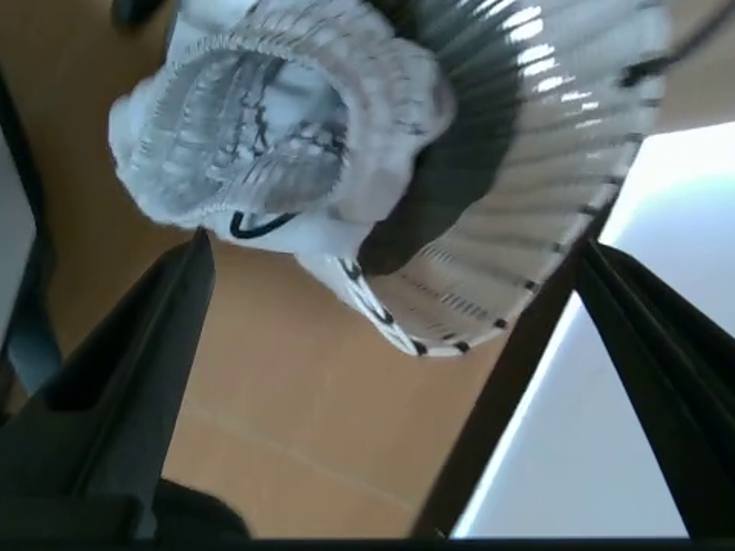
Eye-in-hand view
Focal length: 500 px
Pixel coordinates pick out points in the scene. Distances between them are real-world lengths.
* **point x=80, y=314 distance from point x=587, y=331:** 76.4 cm.
* **point x=591, y=343 distance from point x=279, y=472:** 54.1 cm.
* **point x=228, y=469 distance from point x=440, y=387:** 36.7 cm.
* **point x=587, y=331-point x=699, y=288 closer to camera:** Point x=699, y=288.
